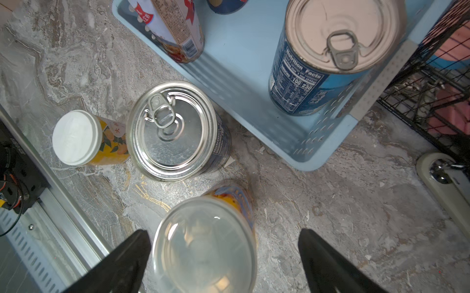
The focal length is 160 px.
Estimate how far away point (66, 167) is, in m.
0.291
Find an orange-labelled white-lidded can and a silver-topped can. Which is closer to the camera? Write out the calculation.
Orange-labelled white-lidded can: pixel (76, 137), depth ≈ 20.5 cm
Silver-topped can: pixel (172, 130), depth ≈ 14.9 cm
Comparison: 14.9 < 20.5
Answer: silver-topped can
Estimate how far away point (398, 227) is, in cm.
20.3
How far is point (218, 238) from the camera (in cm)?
9.9
